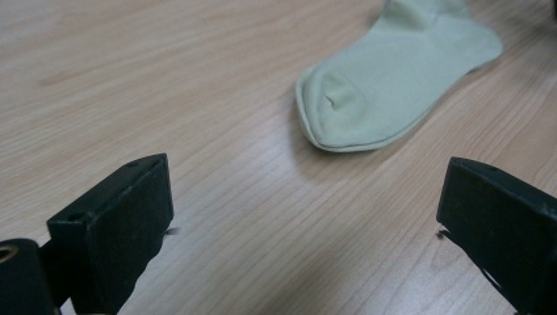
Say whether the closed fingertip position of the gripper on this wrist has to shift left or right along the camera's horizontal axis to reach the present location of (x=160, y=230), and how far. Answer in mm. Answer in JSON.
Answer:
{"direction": "left", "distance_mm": 44}

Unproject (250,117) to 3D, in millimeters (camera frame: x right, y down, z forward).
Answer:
(-17, -25, 175)

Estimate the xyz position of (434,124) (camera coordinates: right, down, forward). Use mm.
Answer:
(102, -22, 186)

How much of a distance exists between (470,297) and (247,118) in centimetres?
14.6

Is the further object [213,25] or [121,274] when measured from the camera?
[213,25]

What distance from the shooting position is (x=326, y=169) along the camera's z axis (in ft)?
0.525

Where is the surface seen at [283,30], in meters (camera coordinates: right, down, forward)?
(0.003, -0.100, 0.223)

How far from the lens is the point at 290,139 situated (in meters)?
0.169

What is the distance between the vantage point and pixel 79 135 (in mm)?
159

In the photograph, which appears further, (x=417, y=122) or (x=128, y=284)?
(x=417, y=122)

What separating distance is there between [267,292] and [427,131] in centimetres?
13.8

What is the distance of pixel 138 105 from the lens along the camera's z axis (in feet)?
0.568

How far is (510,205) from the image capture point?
0.068m

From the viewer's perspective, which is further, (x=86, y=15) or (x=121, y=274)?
(x=86, y=15)

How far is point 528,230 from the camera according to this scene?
2.50 inches

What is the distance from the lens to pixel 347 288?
12.8cm

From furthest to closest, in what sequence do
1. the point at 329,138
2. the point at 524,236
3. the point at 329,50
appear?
the point at 329,50 → the point at 329,138 → the point at 524,236

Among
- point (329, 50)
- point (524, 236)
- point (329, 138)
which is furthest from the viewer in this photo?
point (329, 50)

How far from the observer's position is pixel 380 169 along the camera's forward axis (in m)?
0.163

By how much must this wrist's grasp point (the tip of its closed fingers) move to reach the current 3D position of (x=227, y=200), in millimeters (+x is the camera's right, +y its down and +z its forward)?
(-35, 14, 32)

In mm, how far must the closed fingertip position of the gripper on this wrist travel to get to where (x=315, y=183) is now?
43

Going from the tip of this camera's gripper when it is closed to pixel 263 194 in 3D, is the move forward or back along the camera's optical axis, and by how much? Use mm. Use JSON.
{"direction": "forward", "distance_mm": 35}

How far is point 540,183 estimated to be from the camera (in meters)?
0.166

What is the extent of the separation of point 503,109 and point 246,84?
0.588ft

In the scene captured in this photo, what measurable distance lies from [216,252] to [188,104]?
0.305ft

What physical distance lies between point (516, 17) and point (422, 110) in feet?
0.596

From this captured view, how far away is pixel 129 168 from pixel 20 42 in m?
0.196
